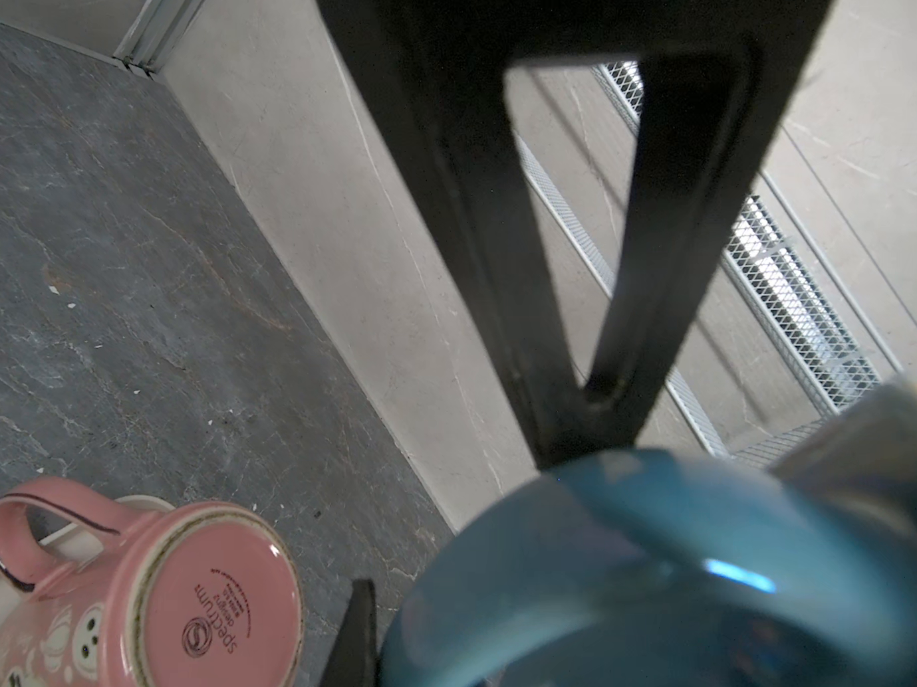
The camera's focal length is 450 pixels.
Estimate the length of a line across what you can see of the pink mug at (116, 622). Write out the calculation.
Actual size ≈ 12.1 cm
Edges: (12, 613), (302, 638)
Apparent size = √((302 - 12)² + (638 - 613)²) = 291 px
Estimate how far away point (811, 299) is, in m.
0.397
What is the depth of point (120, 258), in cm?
36.9
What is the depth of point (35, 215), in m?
0.330
